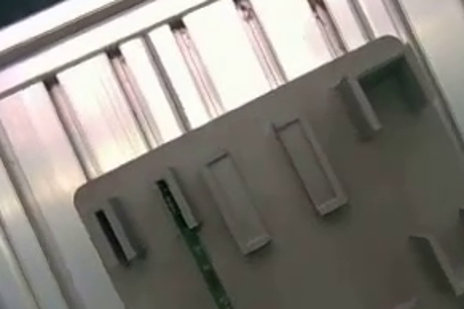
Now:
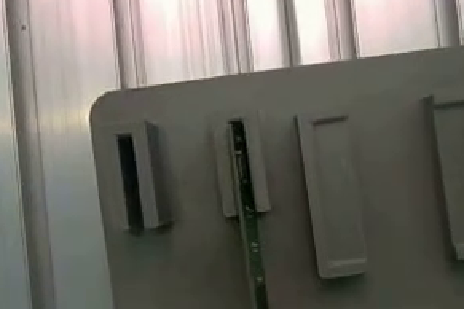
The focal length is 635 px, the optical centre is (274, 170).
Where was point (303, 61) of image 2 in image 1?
[192, 125]
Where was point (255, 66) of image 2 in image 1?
[164, 138]
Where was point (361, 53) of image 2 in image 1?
[225, 107]
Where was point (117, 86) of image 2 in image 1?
[84, 180]
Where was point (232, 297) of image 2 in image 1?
[196, 283]
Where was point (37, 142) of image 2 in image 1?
[47, 230]
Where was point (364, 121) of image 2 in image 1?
[239, 151]
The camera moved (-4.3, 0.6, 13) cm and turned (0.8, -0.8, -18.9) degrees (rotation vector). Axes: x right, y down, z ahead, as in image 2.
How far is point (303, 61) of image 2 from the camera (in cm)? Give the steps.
Same point in image 1: (192, 125)
Lens distortion: small
Without the rotation = (192, 125) rotated by (-0.8, 0.8, 18.9) degrees = (218, 111)
Shift in x = 218 − 303 = -85 px
Pixels from centre = 218 − 274 = -56 px
Depth = (focal length × move right − pixels from centre × move ahead) ÷ shift = (635 × (-4.3) − (-56) × 13) ÷ (-85) = (-2730.5 − (-728)) ÷ (-85) = -2002.5 ÷ (-85) = 23.6 cm
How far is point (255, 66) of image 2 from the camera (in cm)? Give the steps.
Same point in image 1: (164, 138)
Lens distortion: small
Without the rotation = (164, 138) rotated by (-0.8, 0.8, 18.9) degrees = (188, 114)
Shift in x = 188 − 255 = -67 px
Pixels from centre = 188 − 274 = -86 px
Depth = (focal length × move right − pixels from centre × move ahead) ÷ shift = (635 × (-4.3) − (-86) × 13) ÷ (-67) = (-2730.5 − (-1118)) ÷ (-67) = -1612.5 ÷ (-67) = 24.1 cm
